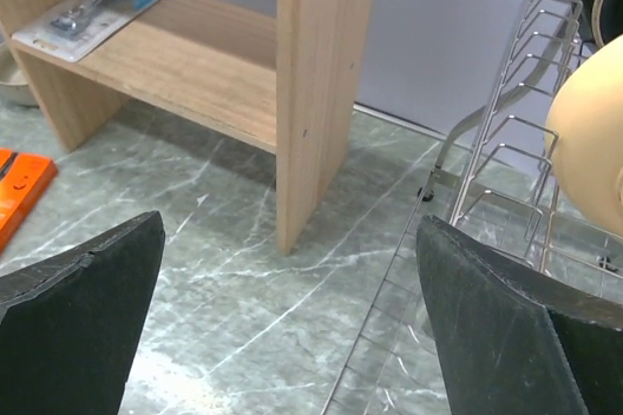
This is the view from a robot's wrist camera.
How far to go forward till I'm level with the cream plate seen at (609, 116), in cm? Along where the gripper points, the separation between its tips and the cream plate seen at (609, 116) is 7.2 centimeters.
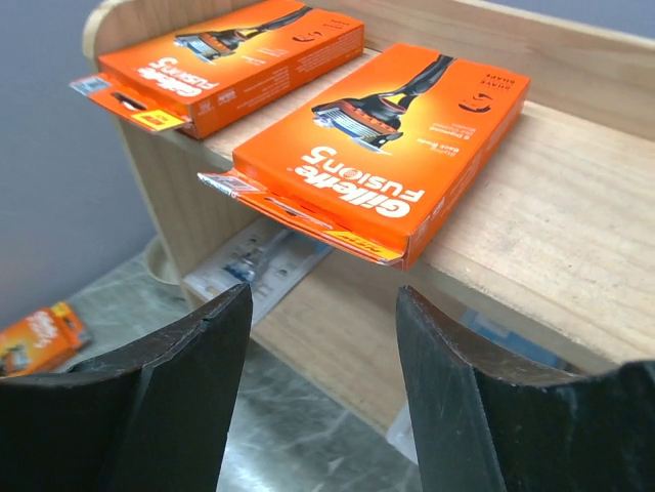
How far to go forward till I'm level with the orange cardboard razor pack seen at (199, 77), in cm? Along where the gripper points, the separation between its tips and the orange cardboard razor pack seen at (199, 77) is 16.5 centimeters.
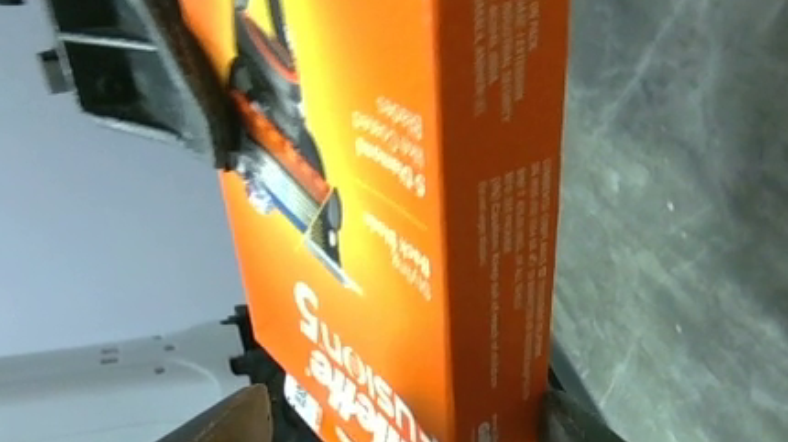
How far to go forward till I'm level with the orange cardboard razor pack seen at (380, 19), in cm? Along where the gripper points, the separation between its tips and the orange cardboard razor pack seen at (380, 19) is 1.4 centimeters.
